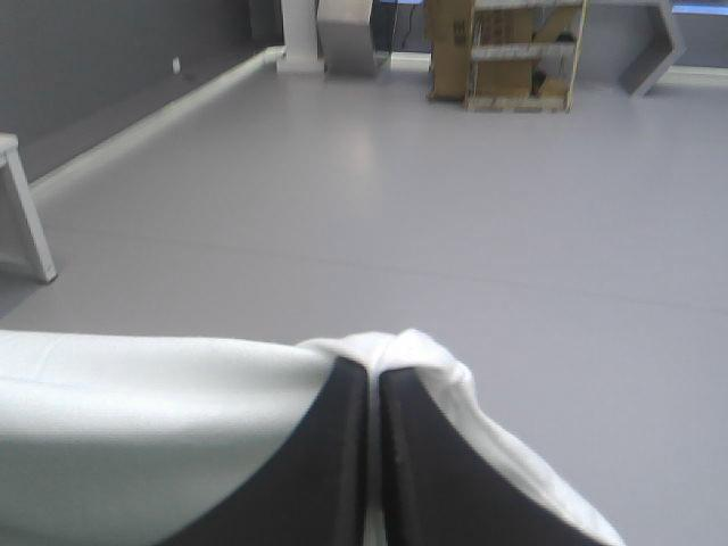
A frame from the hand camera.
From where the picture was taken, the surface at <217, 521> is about 64 millimeters away.
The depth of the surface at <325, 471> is 76 millimeters.
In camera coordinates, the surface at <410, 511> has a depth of 66 millimeters.
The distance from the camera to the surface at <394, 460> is 81 millimeters.
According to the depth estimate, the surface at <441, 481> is 73 millimeters from the camera.
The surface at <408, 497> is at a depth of 69 millimeters.
